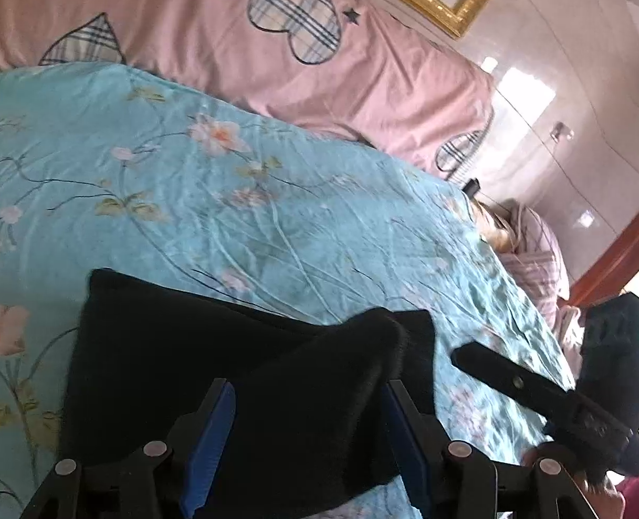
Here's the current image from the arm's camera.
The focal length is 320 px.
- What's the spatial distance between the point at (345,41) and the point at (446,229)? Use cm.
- About 44.7 centimeters.
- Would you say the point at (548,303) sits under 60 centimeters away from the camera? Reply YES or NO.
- NO.
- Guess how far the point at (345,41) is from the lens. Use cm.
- About 56.1 centimeters.
